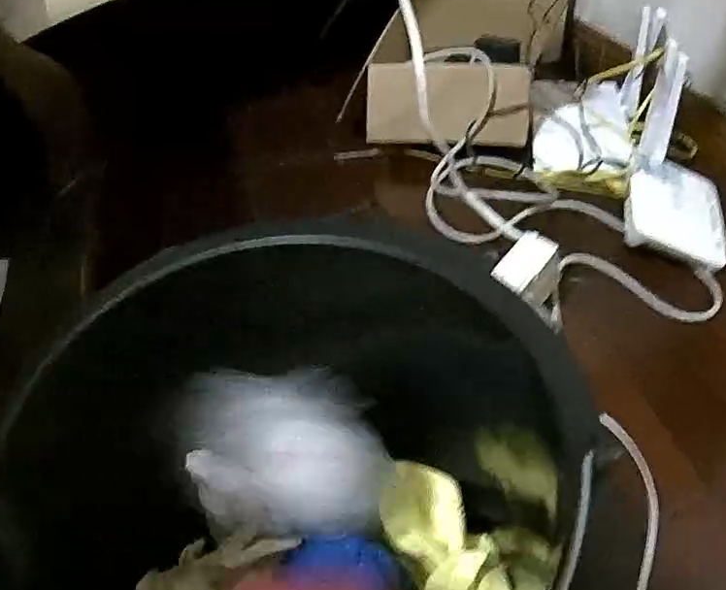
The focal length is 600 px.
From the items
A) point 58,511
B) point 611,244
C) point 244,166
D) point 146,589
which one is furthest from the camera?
point 244,166

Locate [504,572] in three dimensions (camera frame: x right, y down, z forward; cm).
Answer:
(6.6, 13.4, 26.1)

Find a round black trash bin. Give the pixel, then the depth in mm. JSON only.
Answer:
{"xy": [34, 380], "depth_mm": 229}

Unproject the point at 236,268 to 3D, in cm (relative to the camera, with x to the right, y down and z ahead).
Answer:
(-5.8, -1.4, 26.8)

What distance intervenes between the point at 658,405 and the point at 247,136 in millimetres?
645

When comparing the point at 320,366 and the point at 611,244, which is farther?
the point at 611,244

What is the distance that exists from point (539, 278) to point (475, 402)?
0.774 feet

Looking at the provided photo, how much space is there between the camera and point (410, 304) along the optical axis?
254 millimetres

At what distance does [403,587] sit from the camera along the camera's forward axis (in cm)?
24.2

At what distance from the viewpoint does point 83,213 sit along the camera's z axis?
63.5 centimetres

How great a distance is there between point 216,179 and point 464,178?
313 millimetres

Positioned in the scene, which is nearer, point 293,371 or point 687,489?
point 293,371

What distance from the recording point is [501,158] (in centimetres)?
68.3

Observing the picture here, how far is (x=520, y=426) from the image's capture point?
22.4 cm

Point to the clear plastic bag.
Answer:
[286, 453]

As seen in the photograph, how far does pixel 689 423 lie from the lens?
42.0 centimetres

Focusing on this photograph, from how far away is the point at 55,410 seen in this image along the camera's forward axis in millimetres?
238

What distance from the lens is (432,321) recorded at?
252 millimetres

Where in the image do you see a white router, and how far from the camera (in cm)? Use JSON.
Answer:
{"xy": [675, 206], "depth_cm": 55.2}

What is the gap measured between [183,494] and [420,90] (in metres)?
0.329
